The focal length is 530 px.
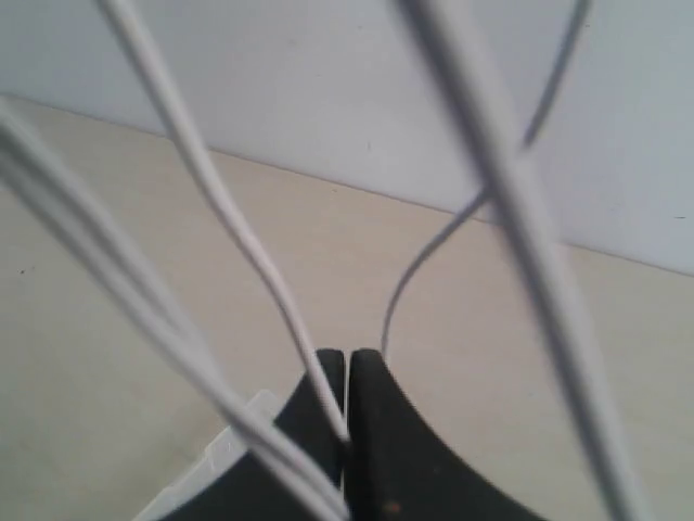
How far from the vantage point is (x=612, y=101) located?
14.49 inches

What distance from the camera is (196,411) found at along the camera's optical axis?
301 millimetres

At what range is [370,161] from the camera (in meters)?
0.495

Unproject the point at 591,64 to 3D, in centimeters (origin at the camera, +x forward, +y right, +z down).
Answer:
(36.2, 16.5, -11.7)

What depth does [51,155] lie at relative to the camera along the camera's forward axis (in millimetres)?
573

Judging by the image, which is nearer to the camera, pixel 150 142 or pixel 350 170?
pixel 350 170

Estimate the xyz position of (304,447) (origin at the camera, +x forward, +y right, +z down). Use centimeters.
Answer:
(7.8, -0.6, 3.0)

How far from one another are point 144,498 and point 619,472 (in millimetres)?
235

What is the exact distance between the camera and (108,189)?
51.2 centimetres

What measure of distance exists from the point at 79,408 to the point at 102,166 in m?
0.315

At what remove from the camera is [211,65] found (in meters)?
0.522

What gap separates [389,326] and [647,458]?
0.522 feet

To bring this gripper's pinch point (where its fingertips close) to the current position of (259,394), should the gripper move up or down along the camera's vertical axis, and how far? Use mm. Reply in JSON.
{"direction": "down", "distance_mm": 58}

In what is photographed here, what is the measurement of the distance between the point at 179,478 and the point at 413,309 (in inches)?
7.10

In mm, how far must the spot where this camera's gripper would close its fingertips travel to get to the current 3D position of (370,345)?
227

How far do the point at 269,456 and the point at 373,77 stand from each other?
408mm

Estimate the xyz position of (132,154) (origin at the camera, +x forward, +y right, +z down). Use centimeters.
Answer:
(57.2, -22.6, -9.0)

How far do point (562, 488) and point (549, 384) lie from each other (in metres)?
0.066

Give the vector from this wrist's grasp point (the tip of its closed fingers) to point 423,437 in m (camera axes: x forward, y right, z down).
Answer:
(-0.039, 0.012, -0.002)

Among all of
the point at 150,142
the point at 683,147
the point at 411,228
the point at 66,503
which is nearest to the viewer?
the point at 66,503

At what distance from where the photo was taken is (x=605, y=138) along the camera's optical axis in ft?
1.256

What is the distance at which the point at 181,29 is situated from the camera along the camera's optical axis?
515 millimetres

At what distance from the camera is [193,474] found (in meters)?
0.267

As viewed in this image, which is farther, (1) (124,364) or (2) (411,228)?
(2) (411,228)

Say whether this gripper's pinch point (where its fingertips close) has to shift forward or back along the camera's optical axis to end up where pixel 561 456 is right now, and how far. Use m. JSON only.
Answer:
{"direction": "forward", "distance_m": 0.159}

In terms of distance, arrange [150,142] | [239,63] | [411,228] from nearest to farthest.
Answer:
[411,228]
[239,63]
[150,142]

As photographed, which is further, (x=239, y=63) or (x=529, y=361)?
(x=239, y=63)
